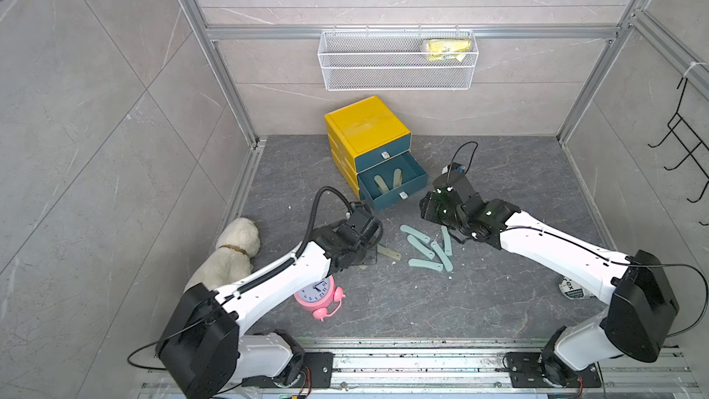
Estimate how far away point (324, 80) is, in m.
0.934
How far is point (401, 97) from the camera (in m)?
1.133
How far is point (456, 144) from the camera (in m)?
1.214
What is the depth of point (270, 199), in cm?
106.2
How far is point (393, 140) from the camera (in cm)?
91.3
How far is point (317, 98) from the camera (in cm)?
113.8
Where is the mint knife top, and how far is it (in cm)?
(414, 233), 97.6 cm
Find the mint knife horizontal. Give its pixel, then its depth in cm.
(423, 263), 91.4 cm
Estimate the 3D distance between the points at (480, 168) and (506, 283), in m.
0.402
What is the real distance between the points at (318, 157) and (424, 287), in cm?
58.6
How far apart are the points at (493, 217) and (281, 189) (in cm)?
74.3
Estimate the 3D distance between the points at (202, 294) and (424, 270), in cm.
59.4
